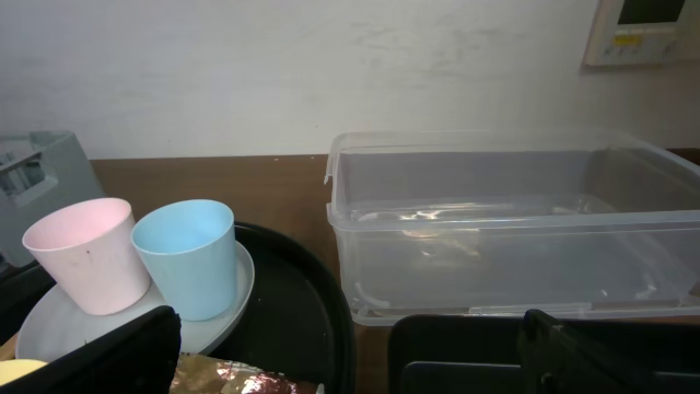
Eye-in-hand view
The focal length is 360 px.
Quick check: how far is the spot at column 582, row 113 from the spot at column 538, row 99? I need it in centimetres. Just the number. 8.2
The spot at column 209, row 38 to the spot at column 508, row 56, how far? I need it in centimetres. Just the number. 46.3
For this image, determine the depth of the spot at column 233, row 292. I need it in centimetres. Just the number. 30.3
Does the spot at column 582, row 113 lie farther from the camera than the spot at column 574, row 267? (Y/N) Y
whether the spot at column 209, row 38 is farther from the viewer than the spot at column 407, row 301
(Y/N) Y
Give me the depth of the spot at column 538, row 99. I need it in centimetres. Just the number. 57.8
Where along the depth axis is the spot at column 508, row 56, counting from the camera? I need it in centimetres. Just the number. 54.7
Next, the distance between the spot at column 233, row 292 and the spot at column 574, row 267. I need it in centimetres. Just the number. 28.3
